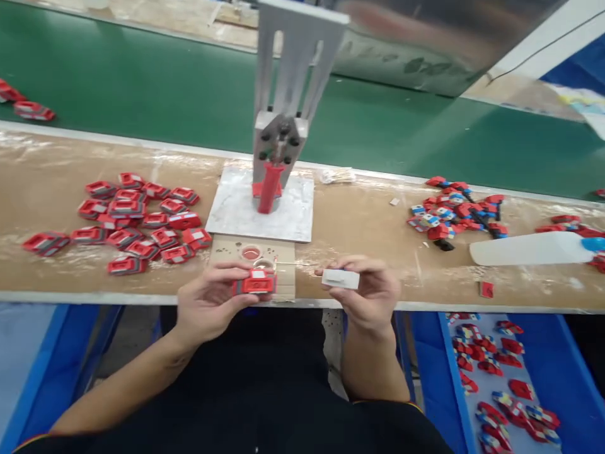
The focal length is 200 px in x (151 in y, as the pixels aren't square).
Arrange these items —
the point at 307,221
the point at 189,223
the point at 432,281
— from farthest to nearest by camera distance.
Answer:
the point at 432,281, the point at 307,221, the point at 189,223

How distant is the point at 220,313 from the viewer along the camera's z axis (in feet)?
0.655

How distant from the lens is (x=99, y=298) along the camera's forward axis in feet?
0.925

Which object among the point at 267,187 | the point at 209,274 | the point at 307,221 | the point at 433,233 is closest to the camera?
the point at 209,274

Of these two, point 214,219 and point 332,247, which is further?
point 332,247

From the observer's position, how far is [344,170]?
1.605 feet

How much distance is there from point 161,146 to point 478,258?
80.3cm

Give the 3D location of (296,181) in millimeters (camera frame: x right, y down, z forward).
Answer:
(-16, -134, 442)

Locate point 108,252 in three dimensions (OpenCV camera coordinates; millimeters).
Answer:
(-327, 57, 302)

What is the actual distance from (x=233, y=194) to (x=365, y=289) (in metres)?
0.319

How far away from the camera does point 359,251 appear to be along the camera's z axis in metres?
0.428

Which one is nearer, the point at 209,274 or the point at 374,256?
the point at 209,274

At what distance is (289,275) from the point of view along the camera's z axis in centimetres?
36.0

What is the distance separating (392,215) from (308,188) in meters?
0.219

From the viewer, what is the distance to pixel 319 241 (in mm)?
413

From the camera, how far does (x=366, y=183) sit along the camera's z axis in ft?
1.680

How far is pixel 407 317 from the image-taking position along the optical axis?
605mm

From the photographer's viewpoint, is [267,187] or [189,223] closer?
[267,187]

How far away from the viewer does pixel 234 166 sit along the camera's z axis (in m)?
0.421

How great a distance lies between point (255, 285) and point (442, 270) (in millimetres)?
443

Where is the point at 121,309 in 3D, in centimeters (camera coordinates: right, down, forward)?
(-45.6, 27.4, 45.4)

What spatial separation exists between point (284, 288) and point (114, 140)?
55.7 centimetres

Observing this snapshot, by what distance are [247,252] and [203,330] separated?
0.178 metres
